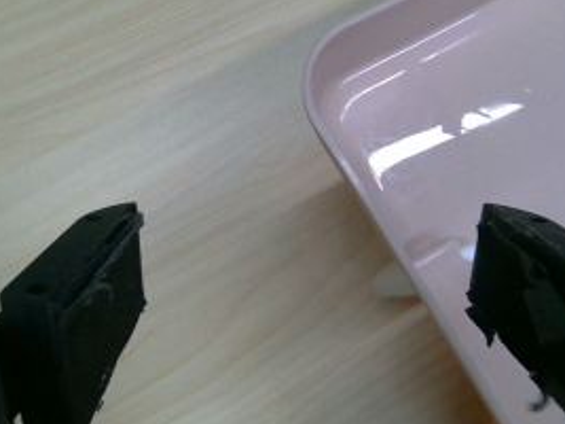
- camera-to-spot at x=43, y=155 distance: 0.237m
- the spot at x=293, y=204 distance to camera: 0.238m
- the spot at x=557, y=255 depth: 0.078m
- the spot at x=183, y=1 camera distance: 0.249m
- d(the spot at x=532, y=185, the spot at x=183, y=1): 0.206m
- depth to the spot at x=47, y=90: 0.241m
